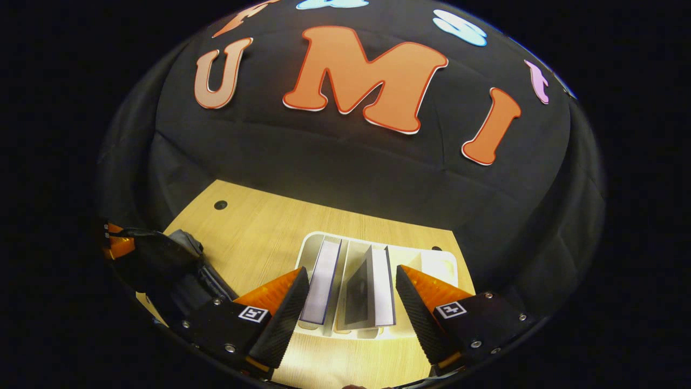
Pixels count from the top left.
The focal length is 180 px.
The camera's distance to the spot at x=478, y=273 comes out to 22.9 inches.
The camera sees the spot at x=366, y=205 at a depth of 25.2 inches.
In this image, the depth of the spot at x=443, y=133 is roughly 15.2 inches.
The camera is separated from the spot at x=439, y=211 by 24.2 inches.
